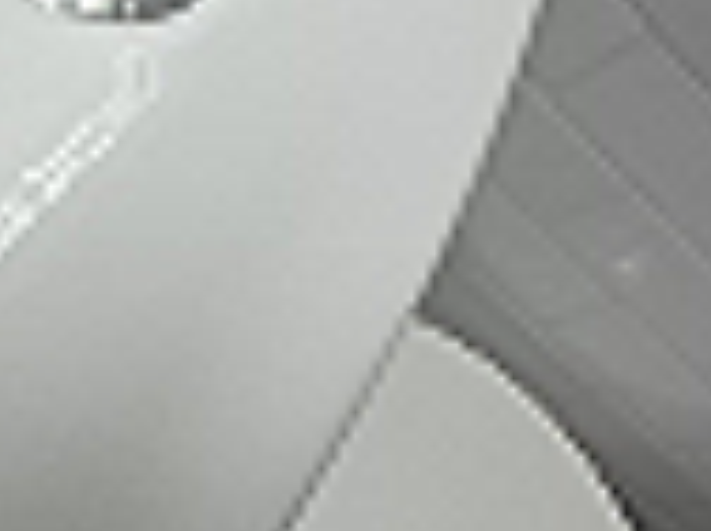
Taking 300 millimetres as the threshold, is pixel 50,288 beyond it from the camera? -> No.
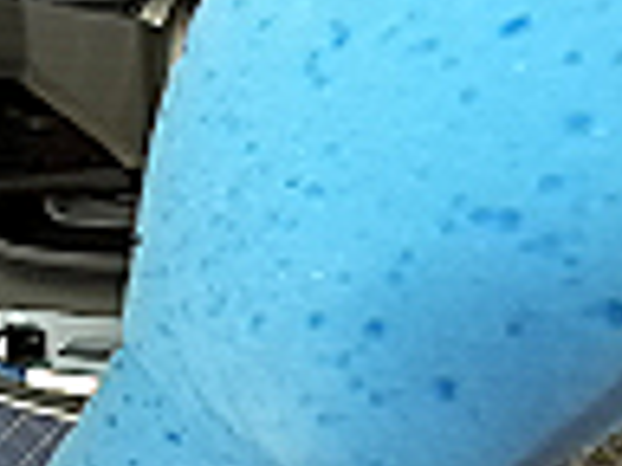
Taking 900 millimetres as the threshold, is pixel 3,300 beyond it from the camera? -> No.
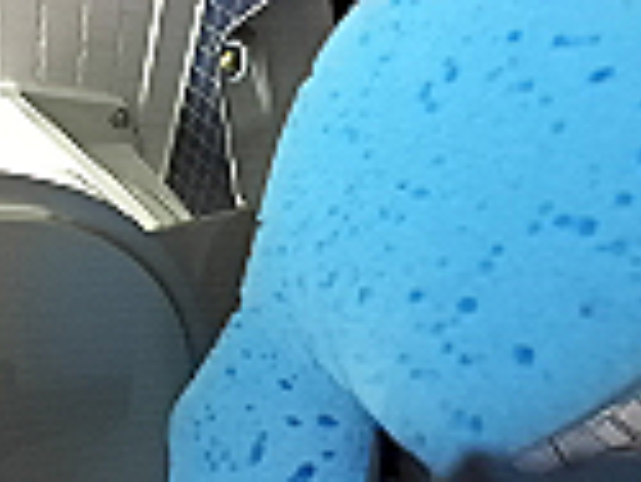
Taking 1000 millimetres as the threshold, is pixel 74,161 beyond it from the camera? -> No.
